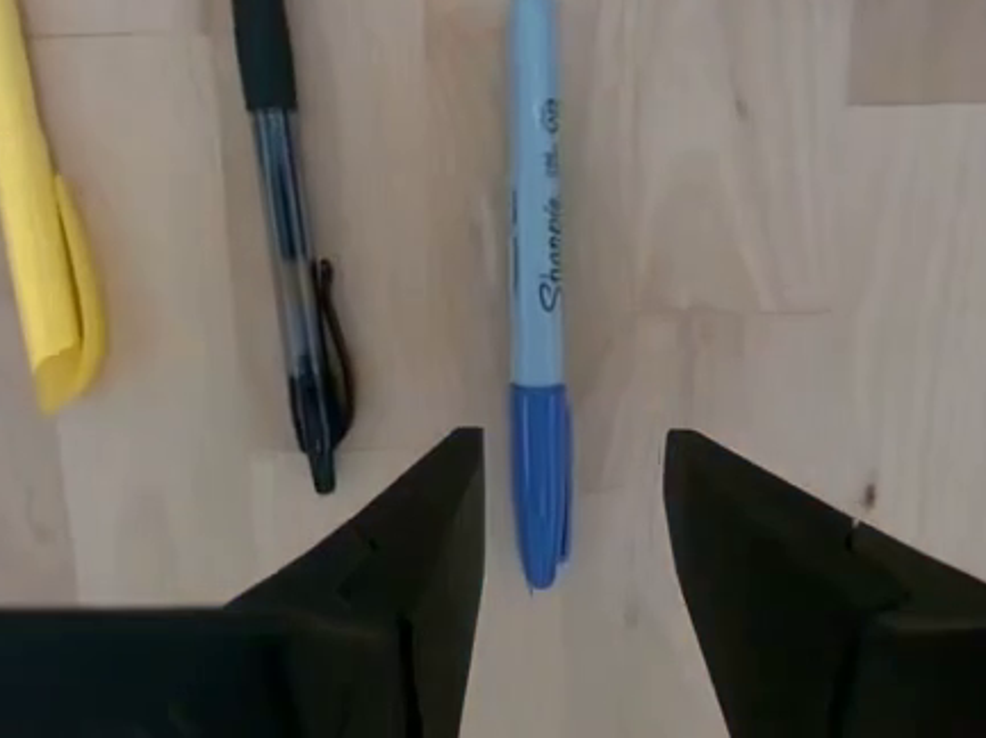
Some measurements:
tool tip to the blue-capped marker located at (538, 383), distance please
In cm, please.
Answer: Distance is 5.7 centimetres.
